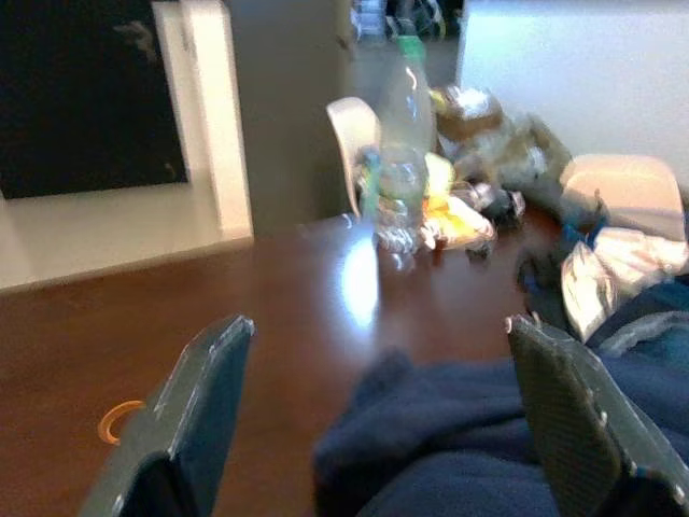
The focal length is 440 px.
Q1. nearer the camera? pixel [366, 253] or pixel [652, 433]
Tell me briefly.
A1. Pixel [652, 433] is nearer.

Q2. depth from camera for pixel [329, 322]
Tell me briefly.
A2. It's roughly 51 cm from the lens.

Q3. Distance of pixel [592, 441] relative to pixel [535, 254]? Tell me briefly.
A3. Just about 55 cm.

